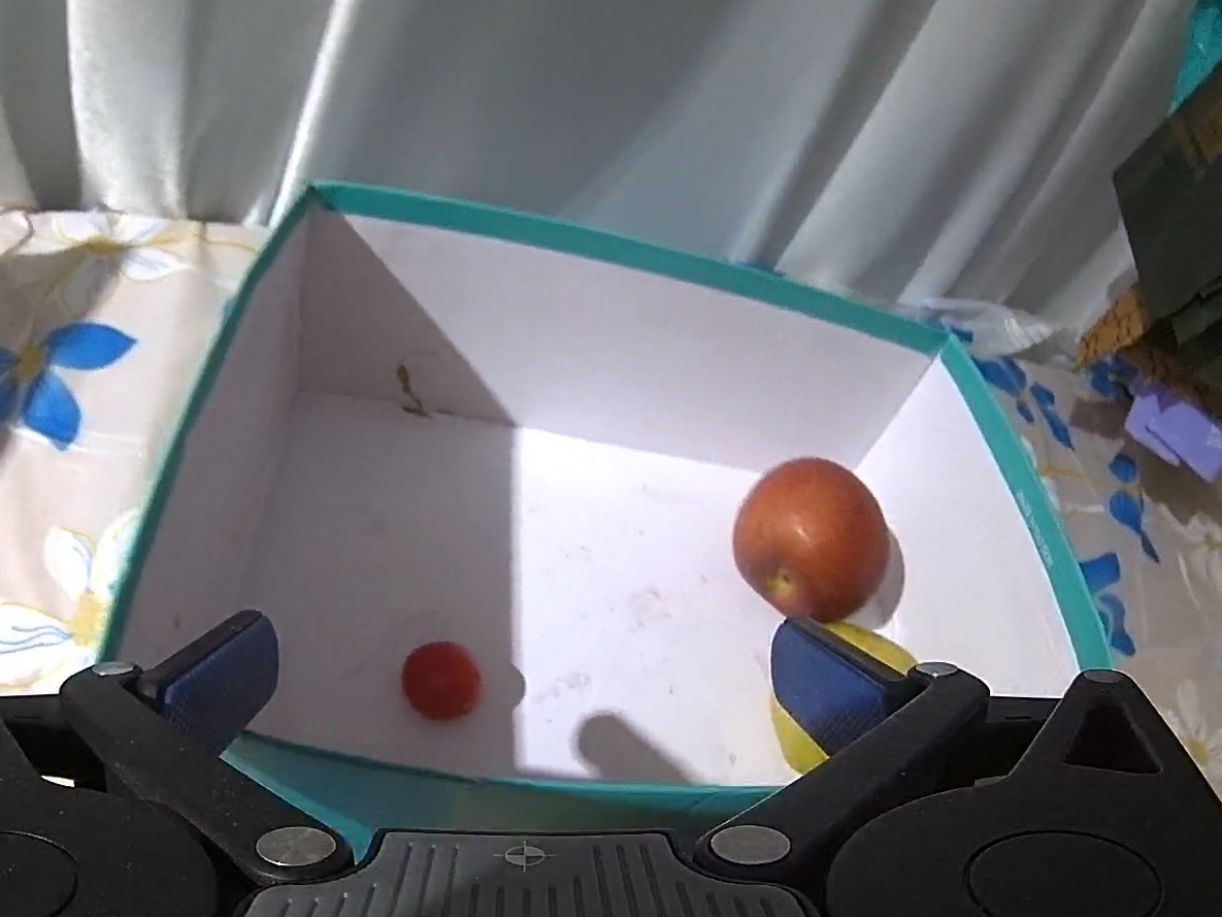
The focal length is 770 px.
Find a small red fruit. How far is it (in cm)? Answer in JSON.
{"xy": [441, 680], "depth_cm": 25.5}
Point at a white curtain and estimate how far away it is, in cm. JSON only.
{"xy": [520, 12], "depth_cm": 36.3}
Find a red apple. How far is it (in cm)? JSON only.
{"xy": [810, 534], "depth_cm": 27.5}
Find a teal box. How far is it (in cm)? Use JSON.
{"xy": [190, 477], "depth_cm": 18.8}
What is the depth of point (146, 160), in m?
0.376
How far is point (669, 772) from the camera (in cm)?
26.0
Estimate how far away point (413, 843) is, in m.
0.061
